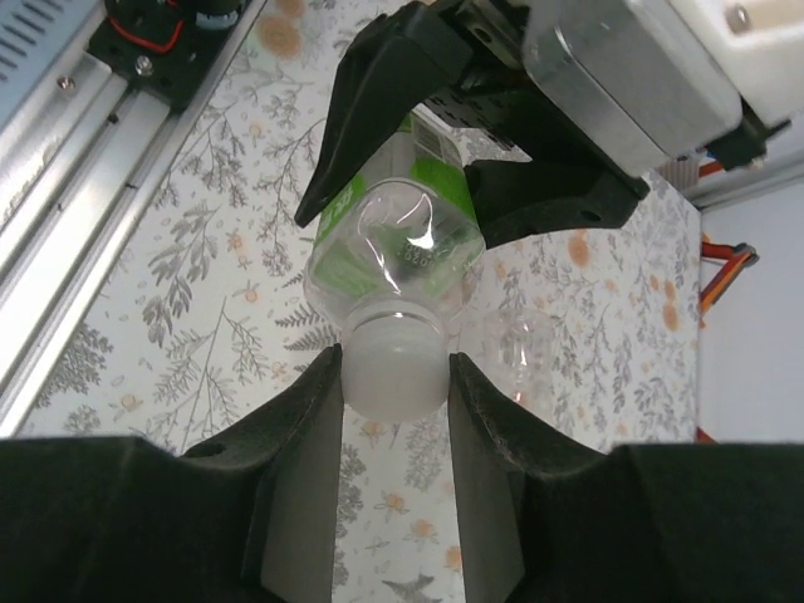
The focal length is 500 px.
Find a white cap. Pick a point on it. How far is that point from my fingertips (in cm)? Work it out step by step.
Where the fingertips would meet: pixel (398, 363), depth ~ 14.9 cm
White cap: pixel (395, 371), depth ~ 14.5 cm
Forward = object depth - fingertip depth = 14.5 - 14.9 = -0.4 cm
Right of the fingertips ~ -0.1 cm
Down from the fingertips ~ 0.2 cm
Straight-line distance = sqrt(forward**2 + right**2 + down**2) = sqrt((-0.4)**2 + (-0.1)**2 + 0.2**2) = 0.5 cm
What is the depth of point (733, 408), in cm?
68.7
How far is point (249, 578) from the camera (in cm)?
6.3
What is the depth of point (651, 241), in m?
0.71
